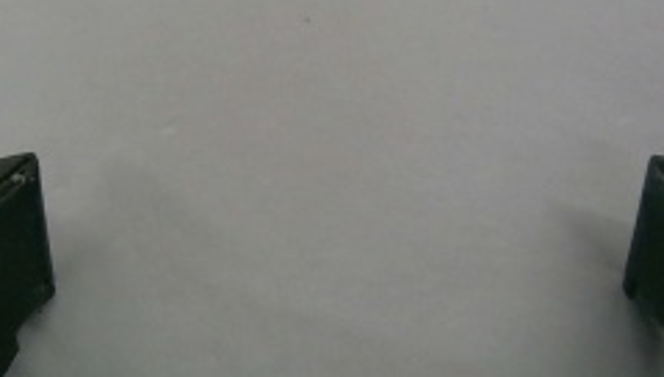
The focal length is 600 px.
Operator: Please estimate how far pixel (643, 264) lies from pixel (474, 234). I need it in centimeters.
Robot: Roughly 2.8 centimeters
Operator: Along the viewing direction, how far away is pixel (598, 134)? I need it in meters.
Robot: Roughly 0.121 meters
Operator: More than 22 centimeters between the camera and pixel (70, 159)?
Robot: No
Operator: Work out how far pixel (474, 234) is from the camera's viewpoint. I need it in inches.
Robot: Roughly 4.4 inches
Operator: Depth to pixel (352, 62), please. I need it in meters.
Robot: Roughly 0.121 meters
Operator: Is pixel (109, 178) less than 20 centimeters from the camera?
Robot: Yes
